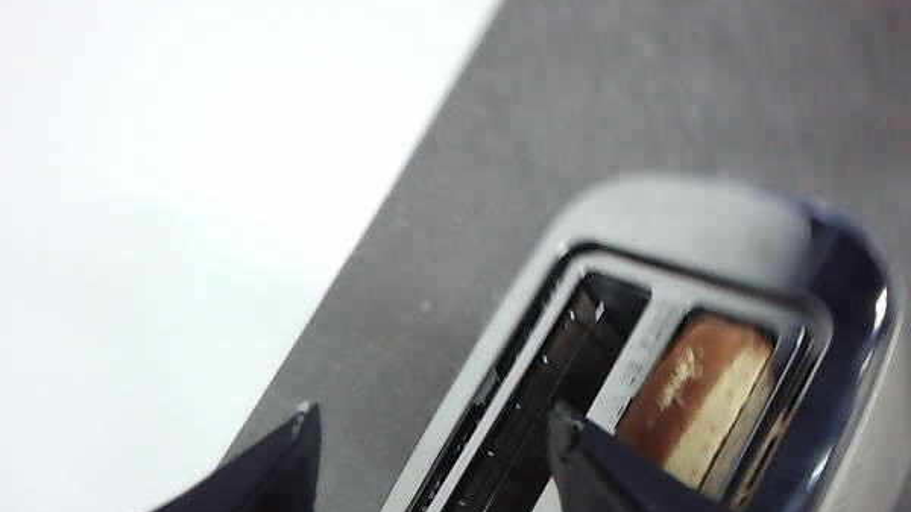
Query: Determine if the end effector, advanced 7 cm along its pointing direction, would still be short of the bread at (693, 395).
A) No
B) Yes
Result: B
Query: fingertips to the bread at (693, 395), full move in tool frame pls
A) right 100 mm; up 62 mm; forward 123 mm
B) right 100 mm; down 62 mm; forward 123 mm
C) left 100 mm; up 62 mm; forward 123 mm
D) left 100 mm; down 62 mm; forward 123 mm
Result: B
